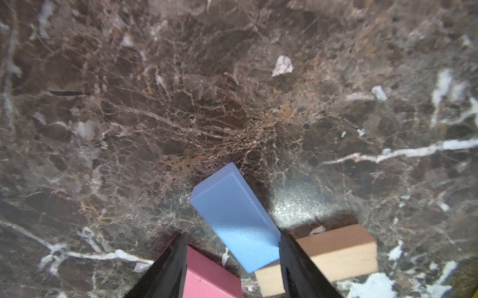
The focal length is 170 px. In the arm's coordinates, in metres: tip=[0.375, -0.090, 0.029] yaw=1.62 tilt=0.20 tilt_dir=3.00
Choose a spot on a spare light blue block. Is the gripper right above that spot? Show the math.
Spare light blue block: at (233, 216)
Where the gripper would land: (233, 241)
Offset right in the picture ≈ 0.000 m
Offset up in the picture ≈ 0.015 m
Picture right, in the arm's axes = (cos(yaw), sin(yaw)) = (cos(1.62), sin(1.62)) = (-0.049, 0.999)
Picture up, in the arm's axes = (-sin(yaw), cos(yaw)) = (-0.999, -0.049)
Move = offset right × picture right + offset up × picture up = 0.000 × (-0.049, 0.999) + 0.015 × (-0.999, -0.049) = (-0.015, -0.001) m
New position = tip + move = (0.375, -0.090) + (-0.015, -0.001) = (0.360, -0.091) m
Length of the move = √((-0.015)² + (-0.001)²) = 0.015 m
Lined up (within 0.02 m)? 0.015 < 0.02, so yes
